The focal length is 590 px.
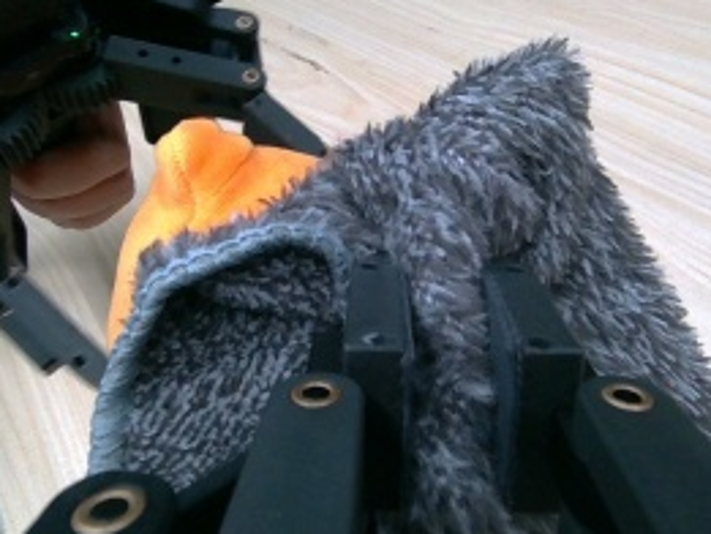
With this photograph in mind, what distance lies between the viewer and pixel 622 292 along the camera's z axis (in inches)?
4.27

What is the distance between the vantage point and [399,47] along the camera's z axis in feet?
1.341

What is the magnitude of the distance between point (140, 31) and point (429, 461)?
0.599 feet

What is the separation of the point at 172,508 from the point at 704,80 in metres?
0.346

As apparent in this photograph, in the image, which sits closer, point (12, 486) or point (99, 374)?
point (99, 374)

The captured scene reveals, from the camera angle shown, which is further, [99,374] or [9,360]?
[9,360]

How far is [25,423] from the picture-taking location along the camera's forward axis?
0.250 m

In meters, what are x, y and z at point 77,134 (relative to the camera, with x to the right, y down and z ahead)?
(-0.093, -0.044, 0.201)

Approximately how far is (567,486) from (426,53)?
1.202 ft

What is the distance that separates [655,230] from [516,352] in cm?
20.3

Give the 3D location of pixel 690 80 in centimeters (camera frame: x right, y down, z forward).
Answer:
(18.1, -10.1, 31.0)

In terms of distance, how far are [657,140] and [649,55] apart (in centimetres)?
8.3

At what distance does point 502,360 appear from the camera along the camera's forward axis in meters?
0.079

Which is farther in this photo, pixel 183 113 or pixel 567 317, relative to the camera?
pixel 183 113

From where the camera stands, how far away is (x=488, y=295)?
8.8 centimetres

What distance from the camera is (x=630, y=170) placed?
0.896 ft

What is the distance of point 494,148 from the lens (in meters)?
0.096

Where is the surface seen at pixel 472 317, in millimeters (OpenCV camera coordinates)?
(18, 7, 88)

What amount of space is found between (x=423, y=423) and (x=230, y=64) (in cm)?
15.0

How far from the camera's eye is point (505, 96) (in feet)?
0.315

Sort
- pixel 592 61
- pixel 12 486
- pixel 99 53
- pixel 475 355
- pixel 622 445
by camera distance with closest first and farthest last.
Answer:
1. pixel 622 445
2. pixel 475 355
3. pixel 99 53
4. pixel 12 486
5. pixel 592 61

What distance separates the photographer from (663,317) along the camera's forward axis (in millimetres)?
108

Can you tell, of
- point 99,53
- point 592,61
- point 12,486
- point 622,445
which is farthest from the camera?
point 592,61
